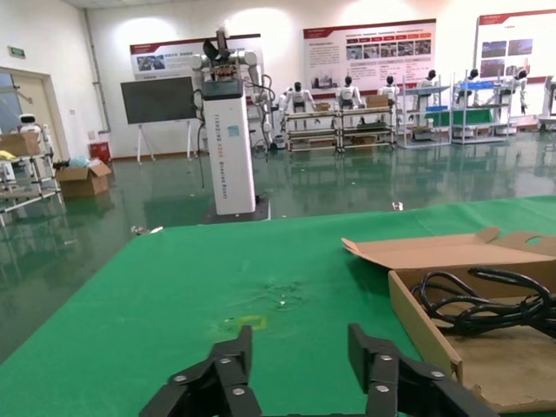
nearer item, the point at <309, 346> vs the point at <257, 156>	The point at <309, 346>
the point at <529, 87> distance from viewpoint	6.1 m
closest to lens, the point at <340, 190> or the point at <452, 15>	The point at <340, 190>
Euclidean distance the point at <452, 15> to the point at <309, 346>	7.4 m
